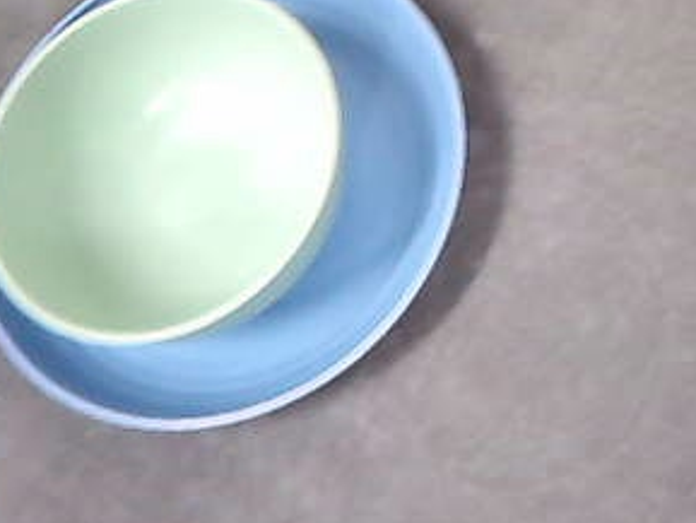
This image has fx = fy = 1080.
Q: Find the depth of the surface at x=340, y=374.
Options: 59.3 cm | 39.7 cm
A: 39.7 cm
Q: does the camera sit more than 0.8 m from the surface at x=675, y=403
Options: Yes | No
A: No
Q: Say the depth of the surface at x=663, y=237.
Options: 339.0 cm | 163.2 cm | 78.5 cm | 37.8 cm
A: 37.8 cm
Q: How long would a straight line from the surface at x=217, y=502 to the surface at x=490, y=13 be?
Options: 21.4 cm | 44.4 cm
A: 21.4 cm
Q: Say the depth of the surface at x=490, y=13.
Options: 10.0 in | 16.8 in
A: 16.8 in
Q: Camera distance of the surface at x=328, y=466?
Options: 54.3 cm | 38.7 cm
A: 38.7 cm
